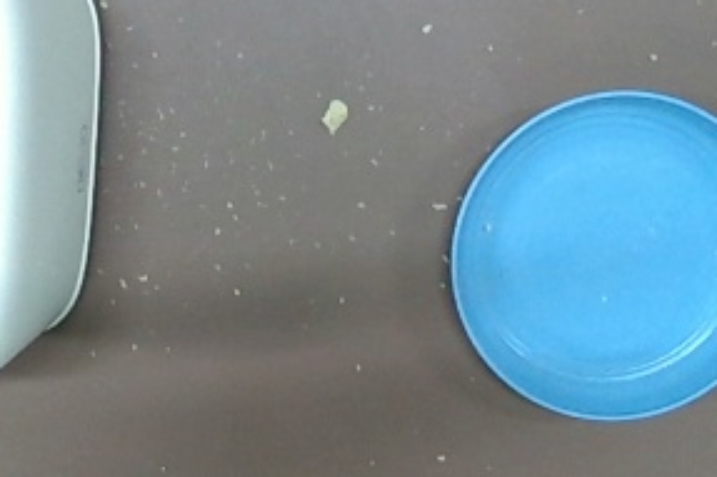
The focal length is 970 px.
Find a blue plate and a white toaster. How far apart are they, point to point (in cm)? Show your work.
Blue plate: at (618, 253), depth ≈ 58.7 cm
White toaster: at (11, 141), depth ≈ 43.1 cm
Difference across the image ≈ 32.6 cm
Depth difference = 58.7 − 43.1 = 15.6 cm
Straight-line distance = √(difference across the image² + depth difference²) = √(32.6² + 15.6²) = 36.1 cm
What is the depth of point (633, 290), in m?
0.590
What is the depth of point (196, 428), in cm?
60.9
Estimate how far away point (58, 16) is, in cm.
48.8
